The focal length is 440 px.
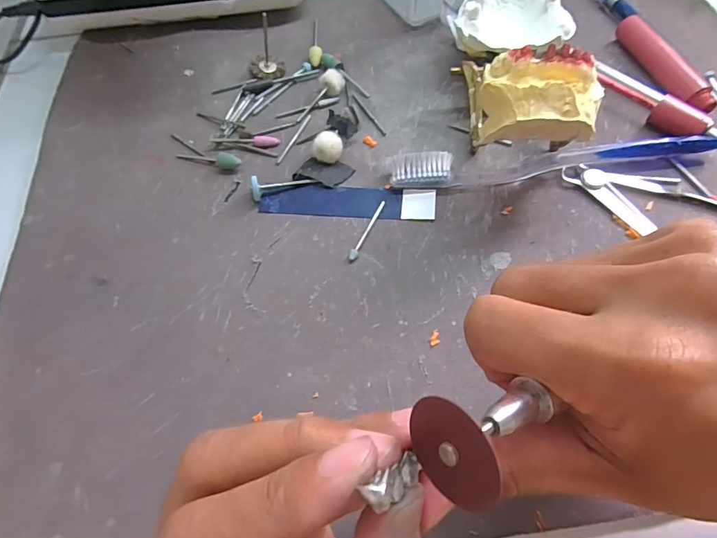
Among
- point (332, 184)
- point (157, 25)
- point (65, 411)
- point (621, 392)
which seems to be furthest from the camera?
point (157, 25)

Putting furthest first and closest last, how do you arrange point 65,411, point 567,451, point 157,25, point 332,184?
point 157,25 → point 332,184 → point 65,411 → point 567,451

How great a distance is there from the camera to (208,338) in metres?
0.23

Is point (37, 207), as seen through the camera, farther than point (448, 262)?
Yes

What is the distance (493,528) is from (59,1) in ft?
1.42

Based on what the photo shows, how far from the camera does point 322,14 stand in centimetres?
34.0

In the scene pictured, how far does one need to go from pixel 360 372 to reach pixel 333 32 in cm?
25.6

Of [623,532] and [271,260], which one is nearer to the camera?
[623,532]

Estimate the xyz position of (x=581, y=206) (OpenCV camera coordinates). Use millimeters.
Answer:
(127, -36, 251)

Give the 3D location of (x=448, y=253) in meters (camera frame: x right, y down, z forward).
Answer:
(0.049, -0.009, 0.242)

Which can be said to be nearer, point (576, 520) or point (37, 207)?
point (576, 520)

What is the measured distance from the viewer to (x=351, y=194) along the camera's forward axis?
0.866 feet

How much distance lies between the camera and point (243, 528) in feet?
0.30

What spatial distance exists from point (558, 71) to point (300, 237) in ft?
0.50

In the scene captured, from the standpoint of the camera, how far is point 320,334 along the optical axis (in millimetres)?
226

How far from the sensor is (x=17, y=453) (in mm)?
204

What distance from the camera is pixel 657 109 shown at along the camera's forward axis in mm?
265

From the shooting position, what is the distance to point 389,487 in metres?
0.10

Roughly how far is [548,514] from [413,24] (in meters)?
0.33

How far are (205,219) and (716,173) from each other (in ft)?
0.99

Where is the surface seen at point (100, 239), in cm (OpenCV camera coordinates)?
(-15.1, -1.7, 26.1)

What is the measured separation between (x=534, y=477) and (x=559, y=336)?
0.04m

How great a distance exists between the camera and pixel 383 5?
344mm
